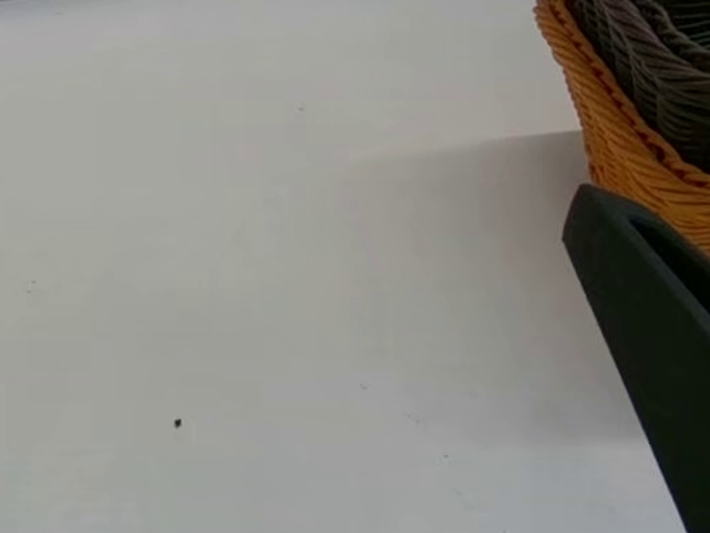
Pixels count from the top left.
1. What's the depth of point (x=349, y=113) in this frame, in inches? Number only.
21.4
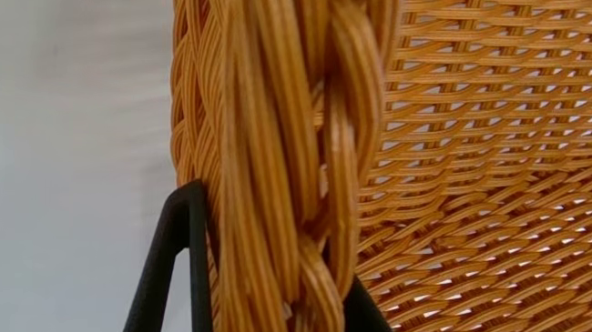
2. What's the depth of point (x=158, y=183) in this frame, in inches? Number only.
7.9
